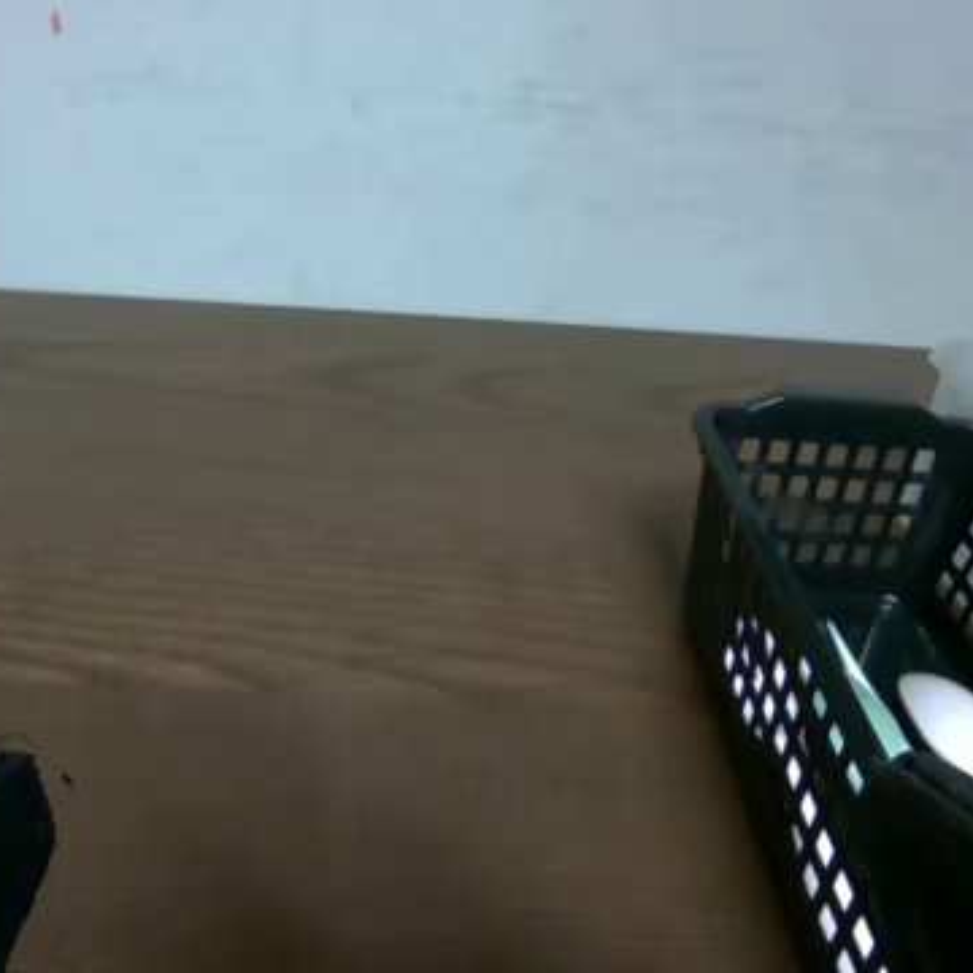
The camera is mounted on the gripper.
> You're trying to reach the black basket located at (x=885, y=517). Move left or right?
right
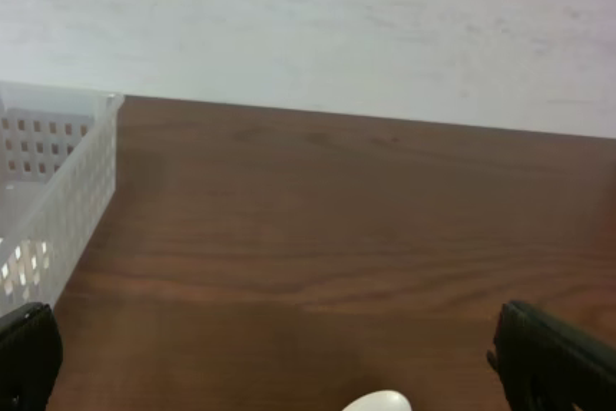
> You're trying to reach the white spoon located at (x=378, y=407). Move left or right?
right
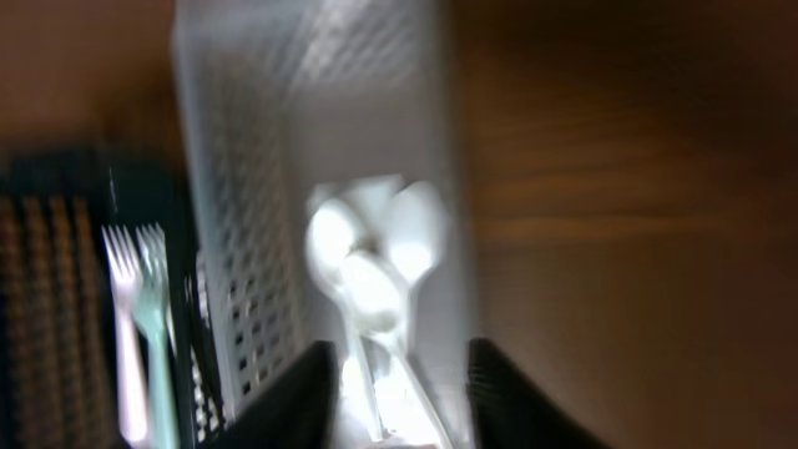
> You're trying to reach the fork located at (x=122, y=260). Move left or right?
left
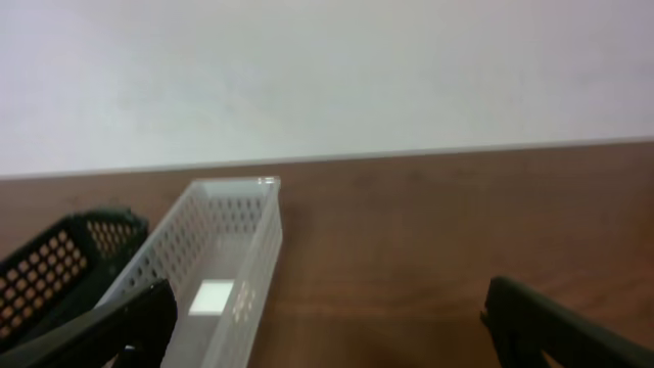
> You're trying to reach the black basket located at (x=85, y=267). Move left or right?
left
